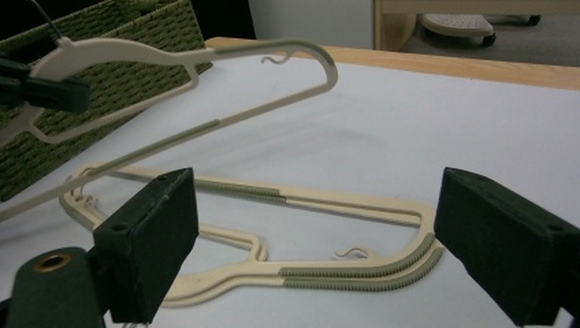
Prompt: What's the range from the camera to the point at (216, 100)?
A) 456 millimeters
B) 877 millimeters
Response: A)

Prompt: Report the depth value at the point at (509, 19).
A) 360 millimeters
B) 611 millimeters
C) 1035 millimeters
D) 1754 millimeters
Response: D)

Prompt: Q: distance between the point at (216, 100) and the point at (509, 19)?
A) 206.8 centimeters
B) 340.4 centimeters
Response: A)

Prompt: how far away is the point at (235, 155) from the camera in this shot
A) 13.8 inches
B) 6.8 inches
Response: A)

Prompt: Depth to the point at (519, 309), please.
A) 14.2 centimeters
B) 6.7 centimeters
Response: B)

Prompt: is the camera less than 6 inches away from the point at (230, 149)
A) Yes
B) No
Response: B)

